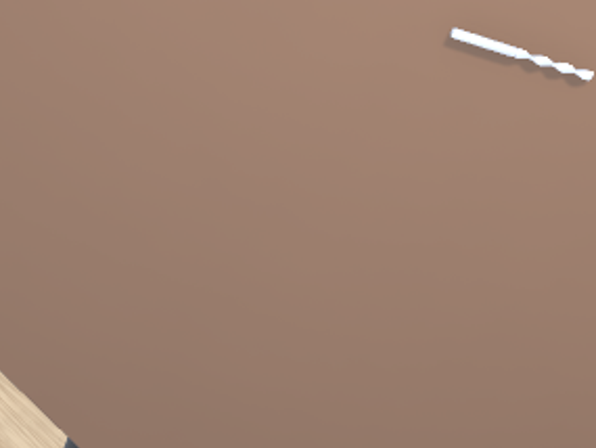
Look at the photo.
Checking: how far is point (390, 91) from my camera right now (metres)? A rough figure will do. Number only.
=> 0.39
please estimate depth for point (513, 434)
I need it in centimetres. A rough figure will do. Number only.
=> 48
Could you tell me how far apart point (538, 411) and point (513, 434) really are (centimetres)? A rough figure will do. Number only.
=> 2
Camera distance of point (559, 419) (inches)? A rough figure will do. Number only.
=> 19
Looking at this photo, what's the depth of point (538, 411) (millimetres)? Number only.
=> 471
